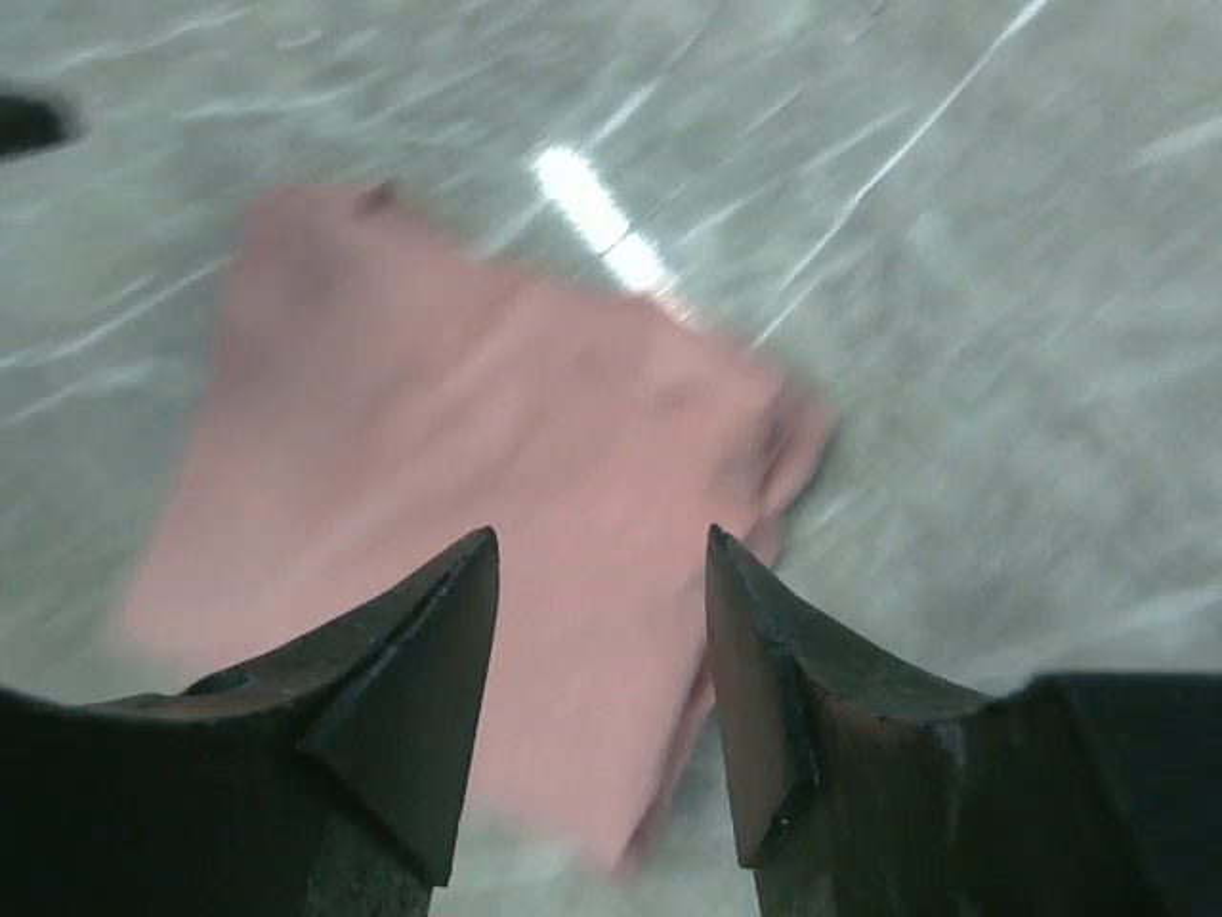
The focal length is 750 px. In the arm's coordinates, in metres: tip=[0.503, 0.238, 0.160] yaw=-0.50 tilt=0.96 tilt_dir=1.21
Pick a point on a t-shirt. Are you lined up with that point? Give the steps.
T-shirt: at (480, 459)
Where the gripper would land if it went straight down: (687, 528)
Error right in the picture ≈ -0.086 m
Error up in the picture ≈ 0.028 m
Picture right, in the arm's axes = (cos(yaw), sin(yaw)) = (cos(-0.50), sin(-0.50)) = (0.878, -0.479)
Picture up, in the arm's axes = (-sin(yaw), cos(yaw)) = (0.479, 0.878)
Move = error right · picture right + error up · picture up = -0.086 · (0.878, -0.479) + 0.028 · (0.479, 0.878) = (-0.062, 0.066) m
New position = tip + move = (0.503, 0.238) + (-0.062, 0.066) = (0.441, 0.304) m
Distance to move = √((-0.062)² + 0.066²) = 0.091 m
Lined up (within 0.02 m)? 0.091 ≥ 0.02, so no
